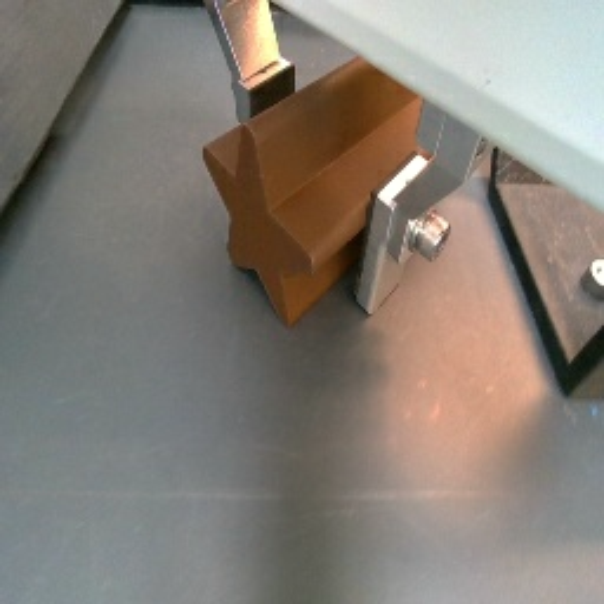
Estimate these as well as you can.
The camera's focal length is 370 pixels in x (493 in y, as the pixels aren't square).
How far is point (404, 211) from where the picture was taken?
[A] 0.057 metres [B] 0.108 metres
[B]
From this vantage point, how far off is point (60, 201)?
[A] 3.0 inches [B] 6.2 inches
[B]
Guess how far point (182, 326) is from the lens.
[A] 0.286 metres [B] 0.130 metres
[B]
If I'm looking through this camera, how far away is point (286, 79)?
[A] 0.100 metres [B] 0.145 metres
[B]
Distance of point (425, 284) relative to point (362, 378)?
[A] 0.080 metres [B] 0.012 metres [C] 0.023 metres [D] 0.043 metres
[D]
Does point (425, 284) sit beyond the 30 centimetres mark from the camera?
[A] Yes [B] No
[B]
